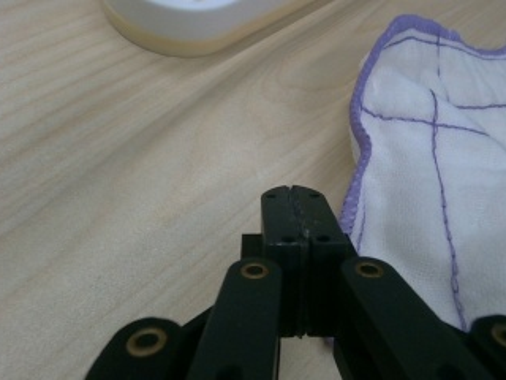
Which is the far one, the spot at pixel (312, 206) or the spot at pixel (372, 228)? the spot at pixel (372, 228)
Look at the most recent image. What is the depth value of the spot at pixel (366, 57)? 17.5 cm
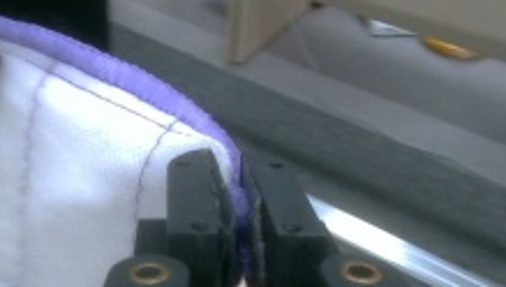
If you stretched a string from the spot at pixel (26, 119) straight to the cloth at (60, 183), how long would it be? 2.0 cm
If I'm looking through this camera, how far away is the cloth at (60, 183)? 11.8 cm
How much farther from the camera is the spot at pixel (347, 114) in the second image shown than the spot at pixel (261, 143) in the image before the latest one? 155.1 cm
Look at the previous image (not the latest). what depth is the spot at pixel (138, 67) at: 14.8 cm
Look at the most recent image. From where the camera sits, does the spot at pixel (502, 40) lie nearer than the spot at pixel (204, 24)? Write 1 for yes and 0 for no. 1
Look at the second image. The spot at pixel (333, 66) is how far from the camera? 189.1 cm
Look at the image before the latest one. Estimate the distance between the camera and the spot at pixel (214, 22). 14.6 cm
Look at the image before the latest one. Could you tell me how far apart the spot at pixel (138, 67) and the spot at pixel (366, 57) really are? 11.2 cm
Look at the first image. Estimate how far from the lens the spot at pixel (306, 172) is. 14.5 cm
